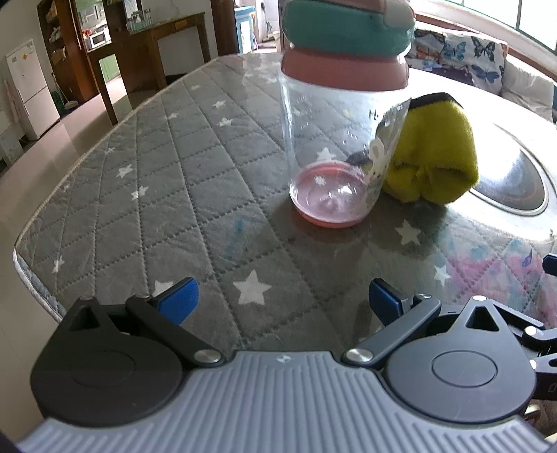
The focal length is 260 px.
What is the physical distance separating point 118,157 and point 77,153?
227.2 cm

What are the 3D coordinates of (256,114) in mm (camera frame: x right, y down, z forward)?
(-37, -139, 323)

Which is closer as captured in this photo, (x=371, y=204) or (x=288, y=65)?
(x=288, y=65)

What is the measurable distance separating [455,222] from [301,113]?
0.500 ft

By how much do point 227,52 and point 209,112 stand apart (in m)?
2.238

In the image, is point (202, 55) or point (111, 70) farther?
point (111, 70)

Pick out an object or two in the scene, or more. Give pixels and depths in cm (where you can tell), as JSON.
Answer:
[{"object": "white fridge", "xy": [29, 87]}, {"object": "grey quilted star-pattern cover", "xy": [156, 194], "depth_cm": 22.4}, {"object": "crumpled yellow cloth", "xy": [432, 160], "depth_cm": 15.5}]

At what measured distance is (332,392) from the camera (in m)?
0.047

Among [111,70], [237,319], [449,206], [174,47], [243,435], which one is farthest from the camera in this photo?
[111,70]

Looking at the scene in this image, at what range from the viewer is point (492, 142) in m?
0.269

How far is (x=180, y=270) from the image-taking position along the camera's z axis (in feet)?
0.549

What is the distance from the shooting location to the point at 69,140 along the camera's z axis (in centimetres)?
200.2

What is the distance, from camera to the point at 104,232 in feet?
0.649

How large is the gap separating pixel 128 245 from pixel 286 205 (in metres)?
0.134

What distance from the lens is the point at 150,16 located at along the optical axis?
5.402ft

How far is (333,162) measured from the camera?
0.461 ft

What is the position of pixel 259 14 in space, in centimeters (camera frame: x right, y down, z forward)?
(-35.7, -297.2, 288.8)

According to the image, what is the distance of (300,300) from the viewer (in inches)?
5.85
